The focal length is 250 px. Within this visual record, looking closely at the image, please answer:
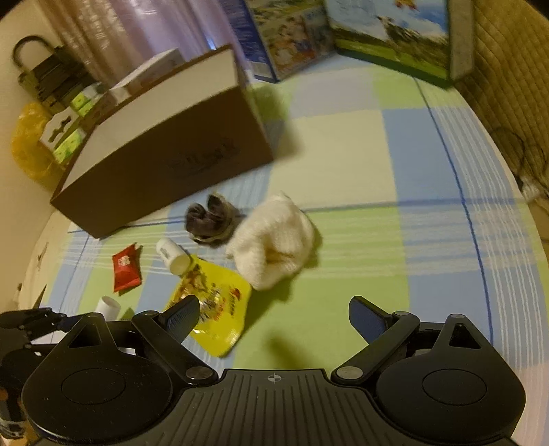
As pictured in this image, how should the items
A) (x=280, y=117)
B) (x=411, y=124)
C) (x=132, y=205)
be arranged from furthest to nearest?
(x=280, y=117), (x=132, y=205), (x=411, y=124)

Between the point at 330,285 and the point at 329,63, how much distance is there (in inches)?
18.40

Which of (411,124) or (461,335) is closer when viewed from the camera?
(461,335)

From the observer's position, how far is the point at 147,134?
248 mm

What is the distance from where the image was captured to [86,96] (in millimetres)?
988

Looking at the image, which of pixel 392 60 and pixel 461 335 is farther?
pixel 392 60

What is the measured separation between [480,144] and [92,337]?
392 millimetres

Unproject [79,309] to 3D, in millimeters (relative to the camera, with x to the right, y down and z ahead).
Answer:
(-308, 115, 307)

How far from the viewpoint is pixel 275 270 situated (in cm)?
21.4

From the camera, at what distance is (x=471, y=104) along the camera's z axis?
15.99 inches

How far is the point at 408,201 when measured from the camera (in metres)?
0.232

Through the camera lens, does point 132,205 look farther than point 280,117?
No

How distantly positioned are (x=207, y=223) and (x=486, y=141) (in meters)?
0.362

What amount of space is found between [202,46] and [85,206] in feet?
4.401

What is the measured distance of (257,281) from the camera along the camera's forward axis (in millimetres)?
198

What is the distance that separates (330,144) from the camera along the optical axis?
306 mm

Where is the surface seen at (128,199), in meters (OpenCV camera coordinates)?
(-0.207, -0.053, 0.320)

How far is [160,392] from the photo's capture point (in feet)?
0.154

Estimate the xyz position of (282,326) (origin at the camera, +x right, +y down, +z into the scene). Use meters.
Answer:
(0.007, 0.076, 0.210)

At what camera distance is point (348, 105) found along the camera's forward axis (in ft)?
1.115

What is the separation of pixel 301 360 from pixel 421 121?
0.322m

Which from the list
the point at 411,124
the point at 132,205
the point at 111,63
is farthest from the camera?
the point at 111,63

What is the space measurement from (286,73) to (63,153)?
1167 mm
